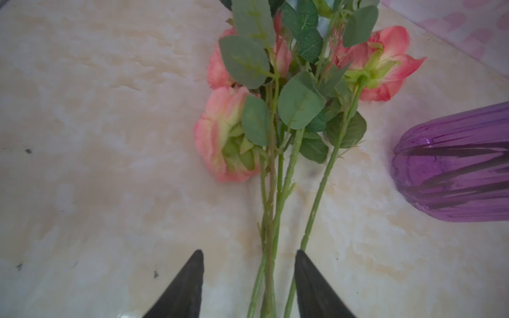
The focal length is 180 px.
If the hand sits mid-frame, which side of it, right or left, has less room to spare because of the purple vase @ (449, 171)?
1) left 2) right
2
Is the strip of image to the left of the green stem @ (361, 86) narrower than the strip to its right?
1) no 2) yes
1
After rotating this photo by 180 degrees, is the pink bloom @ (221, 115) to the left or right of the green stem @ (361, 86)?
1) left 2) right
2
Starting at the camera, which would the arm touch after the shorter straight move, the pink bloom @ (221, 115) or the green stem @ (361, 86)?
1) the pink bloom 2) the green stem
1
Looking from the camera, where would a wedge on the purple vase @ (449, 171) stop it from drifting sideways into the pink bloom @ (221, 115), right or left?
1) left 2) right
1
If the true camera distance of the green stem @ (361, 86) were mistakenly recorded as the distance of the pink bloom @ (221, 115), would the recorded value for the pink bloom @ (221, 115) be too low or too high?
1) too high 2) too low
1
